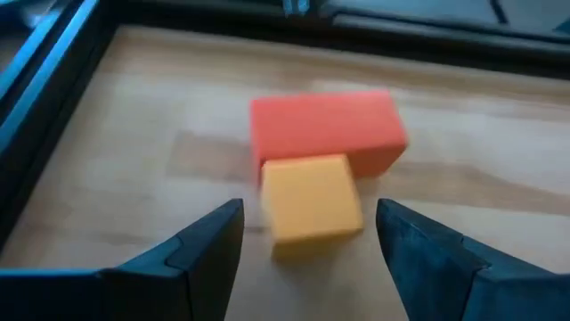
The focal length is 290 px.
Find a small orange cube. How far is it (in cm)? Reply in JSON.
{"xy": [311, 204], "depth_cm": 10.1}
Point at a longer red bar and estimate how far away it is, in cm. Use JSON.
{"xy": [325, 129], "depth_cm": 11.7}
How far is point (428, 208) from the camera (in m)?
0.139
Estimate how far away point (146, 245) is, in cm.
11.6
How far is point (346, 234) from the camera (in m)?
0.099
